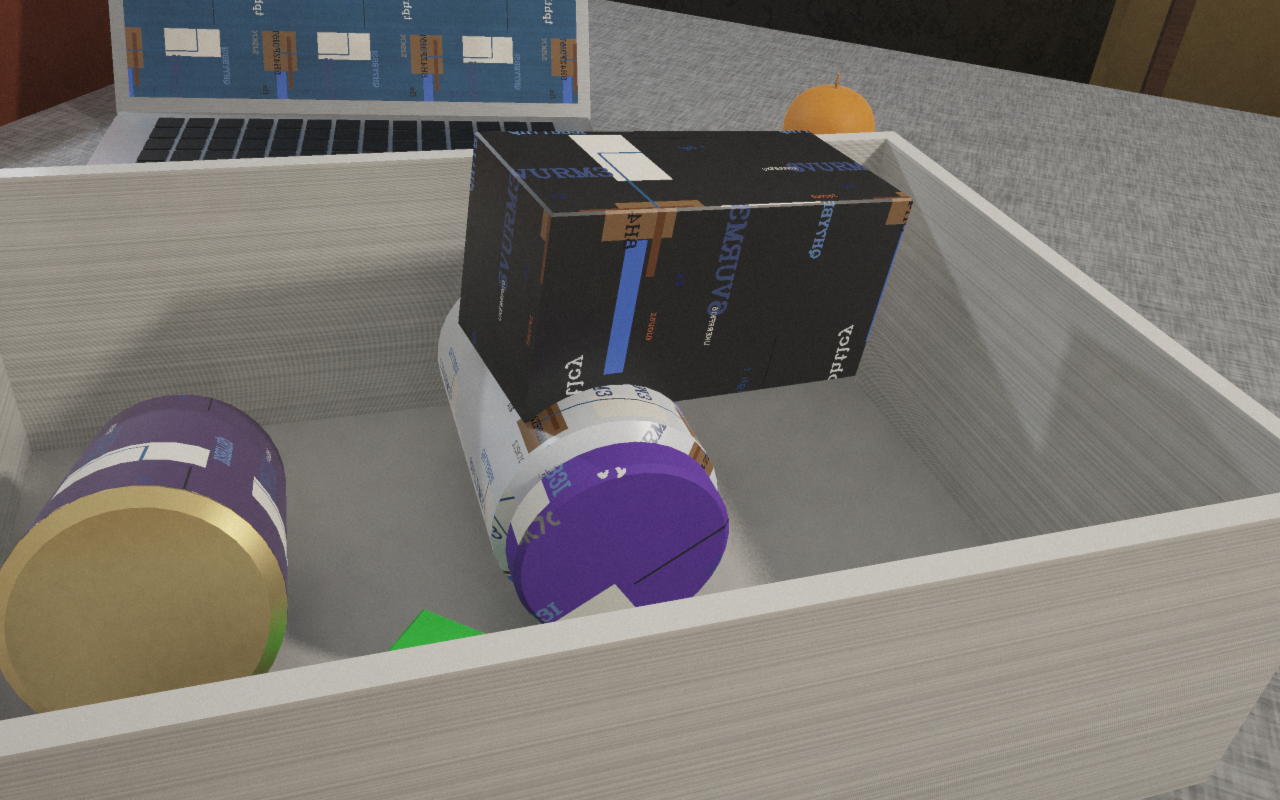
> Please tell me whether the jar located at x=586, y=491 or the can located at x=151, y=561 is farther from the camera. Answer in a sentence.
The more distant is the jar.
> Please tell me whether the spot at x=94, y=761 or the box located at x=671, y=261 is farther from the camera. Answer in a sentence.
The more distant is the box located at x=671, y=261.
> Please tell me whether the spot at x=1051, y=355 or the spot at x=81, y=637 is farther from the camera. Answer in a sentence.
The more distant is the spot at x=1051, y=355.
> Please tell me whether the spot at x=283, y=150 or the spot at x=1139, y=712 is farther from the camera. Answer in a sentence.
The more distant is the spot at x=283, y=150.
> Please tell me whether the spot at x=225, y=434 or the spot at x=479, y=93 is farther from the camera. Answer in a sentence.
The more distant is the spot at x=479, y=93.
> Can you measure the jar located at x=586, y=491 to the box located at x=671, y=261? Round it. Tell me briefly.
Around 7 cm.
